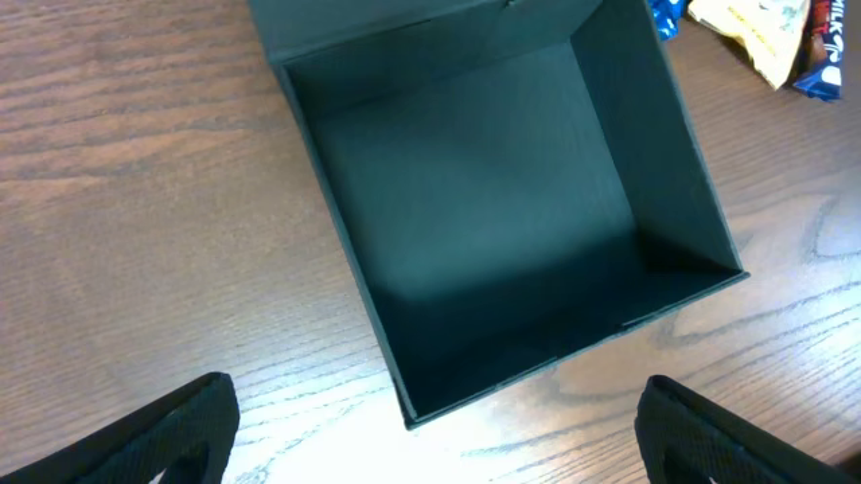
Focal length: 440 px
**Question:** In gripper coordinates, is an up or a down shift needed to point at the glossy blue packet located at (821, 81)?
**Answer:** Up

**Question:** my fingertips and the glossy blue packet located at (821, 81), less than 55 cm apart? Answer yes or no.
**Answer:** Yes

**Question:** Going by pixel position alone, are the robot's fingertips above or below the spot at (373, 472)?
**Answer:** Above

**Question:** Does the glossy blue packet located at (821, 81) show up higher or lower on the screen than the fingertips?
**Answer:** Higher

